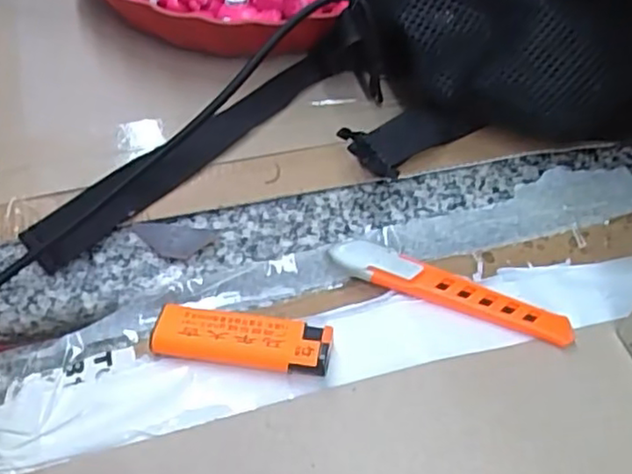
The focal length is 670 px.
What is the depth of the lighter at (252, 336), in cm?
30.3
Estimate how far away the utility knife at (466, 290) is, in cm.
32.7
